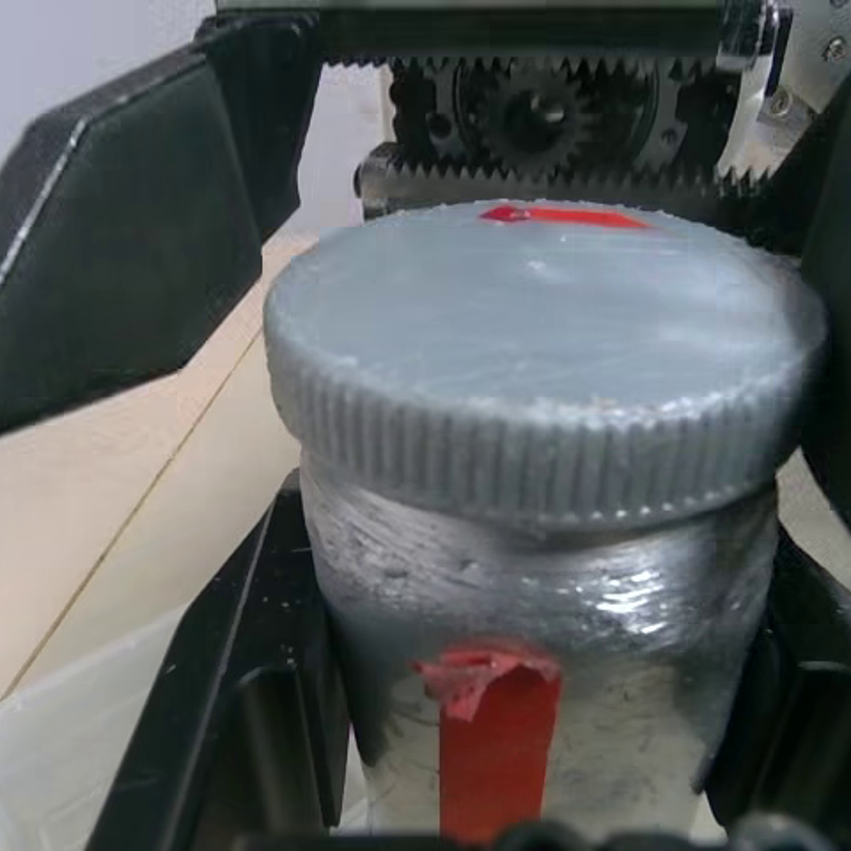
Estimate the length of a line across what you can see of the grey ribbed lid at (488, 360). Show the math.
True size ≈ 4.3 cm
Edges: (268, 350), (811, 376)
Size in the image = √((811 − 268)² + (376 − 350)²) = 544 px
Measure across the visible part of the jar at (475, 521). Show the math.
True size ≈ 4.1 cm
Edges: (309, 526), (775, 512)
Size in the image = √((775 − 309)² + (526 − 512)²) = 466 px
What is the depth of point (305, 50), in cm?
9.5
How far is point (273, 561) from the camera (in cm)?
6.9
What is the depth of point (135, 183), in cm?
6.5
